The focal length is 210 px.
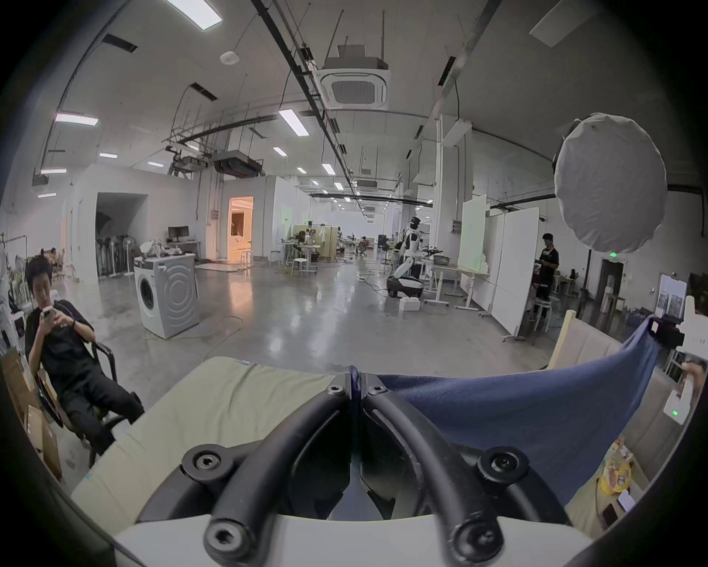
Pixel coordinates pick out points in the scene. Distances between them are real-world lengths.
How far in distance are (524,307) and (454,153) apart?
16.223ft

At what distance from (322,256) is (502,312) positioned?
18.439ft

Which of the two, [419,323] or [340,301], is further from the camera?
[340,301]

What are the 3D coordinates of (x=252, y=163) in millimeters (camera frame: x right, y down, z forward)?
(-3267, -3900, 5534)

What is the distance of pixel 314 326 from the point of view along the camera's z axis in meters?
2.545

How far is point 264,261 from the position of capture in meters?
6.481

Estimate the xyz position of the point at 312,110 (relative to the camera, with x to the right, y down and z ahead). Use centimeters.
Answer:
(-85.6, -352.1, 325.9)

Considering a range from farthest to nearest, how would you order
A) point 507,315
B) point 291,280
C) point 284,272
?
point 284,272, point 291,280, point 507,315

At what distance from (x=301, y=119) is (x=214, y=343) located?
4.255m

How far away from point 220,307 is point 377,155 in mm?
6817

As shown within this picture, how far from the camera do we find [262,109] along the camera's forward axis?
368.9cm

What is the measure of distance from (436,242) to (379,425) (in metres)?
5.873

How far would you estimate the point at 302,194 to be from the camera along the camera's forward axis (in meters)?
7.086

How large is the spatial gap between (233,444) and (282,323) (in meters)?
2.120

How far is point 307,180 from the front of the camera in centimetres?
707.3

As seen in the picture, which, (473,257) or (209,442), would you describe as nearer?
(209,442)

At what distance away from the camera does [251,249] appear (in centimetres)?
652.7

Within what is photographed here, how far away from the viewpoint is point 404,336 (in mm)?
2467

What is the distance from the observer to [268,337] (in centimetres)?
214.5

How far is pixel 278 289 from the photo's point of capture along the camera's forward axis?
13.169ft

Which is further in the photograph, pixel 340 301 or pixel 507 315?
pixel 340 301

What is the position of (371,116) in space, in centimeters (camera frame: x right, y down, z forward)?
(52.1, -502.3, 495.2)

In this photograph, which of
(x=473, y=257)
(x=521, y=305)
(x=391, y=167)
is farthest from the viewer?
(x=391, y=167)
